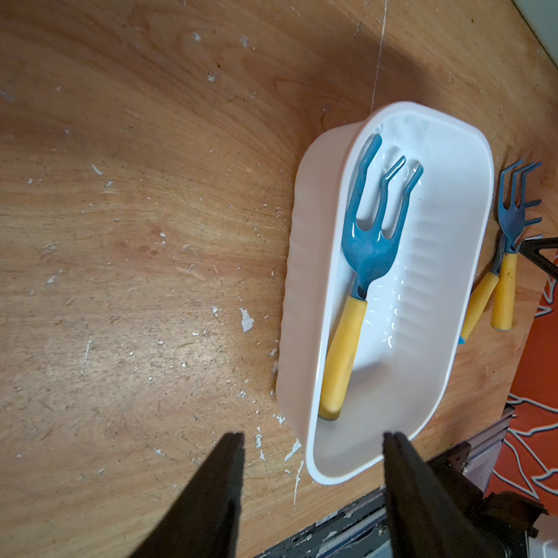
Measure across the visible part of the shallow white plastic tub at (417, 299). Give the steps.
Physical size ≈ 23.4 cm
Opposite edges: (324, 483), (414, 103)
Apparent size = √((414 − 324)² + (483 − 103)²) = 391 px
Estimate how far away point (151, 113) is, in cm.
15.9
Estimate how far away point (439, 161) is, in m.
0.257
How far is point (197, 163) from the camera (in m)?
0.178
